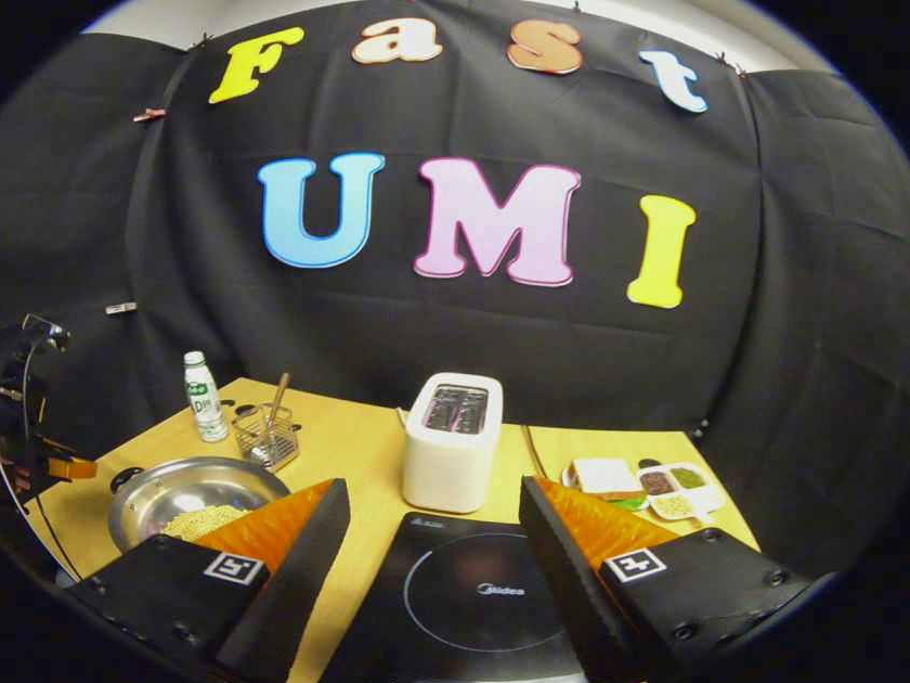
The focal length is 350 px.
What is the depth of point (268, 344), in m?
0.92
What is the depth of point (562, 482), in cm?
53.7
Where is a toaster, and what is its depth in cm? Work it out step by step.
Pixel: (451, 439)
Edges: (406, 437), (497, 448)
Size in pixels = √((497 − 406)² + (448 − 437)²) = 92 px
Actual size ≈ 12.2 cm
Depth = focal length × actual size ÷ size in pixels = 350 × 12.2 ÷ 92 = 46.4 cm
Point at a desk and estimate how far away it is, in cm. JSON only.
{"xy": [347, 439], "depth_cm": 69.1}
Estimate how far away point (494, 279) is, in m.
0.83
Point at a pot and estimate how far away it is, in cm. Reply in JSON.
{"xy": [189, 505], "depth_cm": 37.5}
